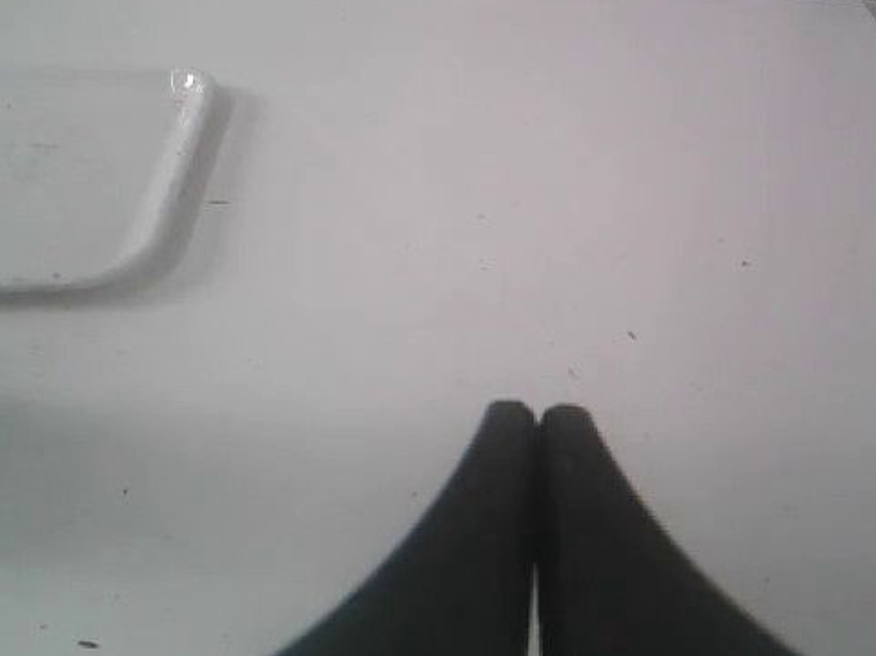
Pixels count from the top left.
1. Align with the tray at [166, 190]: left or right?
For the tray at [166, 190], it's left.
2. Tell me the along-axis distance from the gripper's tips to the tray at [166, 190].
About 30.7 cm, forward only.
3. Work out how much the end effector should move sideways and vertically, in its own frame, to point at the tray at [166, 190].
You'd move 17.1 cm left and 5.8 cm down.
